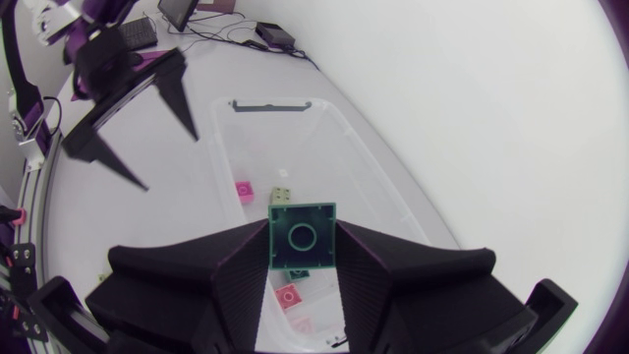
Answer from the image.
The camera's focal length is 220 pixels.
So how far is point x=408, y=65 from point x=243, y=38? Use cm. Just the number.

72.4

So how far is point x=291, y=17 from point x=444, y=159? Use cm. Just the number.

97.9

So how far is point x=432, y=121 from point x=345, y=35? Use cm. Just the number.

45.3

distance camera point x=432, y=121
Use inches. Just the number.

20.8

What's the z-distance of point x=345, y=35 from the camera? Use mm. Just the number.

719

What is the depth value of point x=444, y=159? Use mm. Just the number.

516

